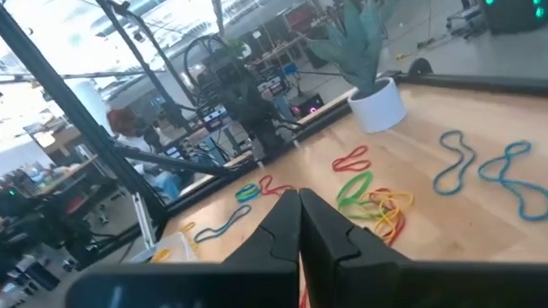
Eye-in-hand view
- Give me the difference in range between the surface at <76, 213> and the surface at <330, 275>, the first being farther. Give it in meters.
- 0.701 metres
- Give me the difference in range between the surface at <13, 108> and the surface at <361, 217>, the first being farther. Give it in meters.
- 2.985 metres
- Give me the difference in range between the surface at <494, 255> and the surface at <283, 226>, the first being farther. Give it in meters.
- 0.179 metres
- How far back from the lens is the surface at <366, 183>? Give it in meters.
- 0.455 metres
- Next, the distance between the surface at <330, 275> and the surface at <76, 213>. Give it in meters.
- 0.895 metres
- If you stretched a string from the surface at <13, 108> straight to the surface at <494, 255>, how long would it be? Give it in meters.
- 4.542 metres
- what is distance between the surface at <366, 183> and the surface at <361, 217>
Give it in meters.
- 0.081 metres
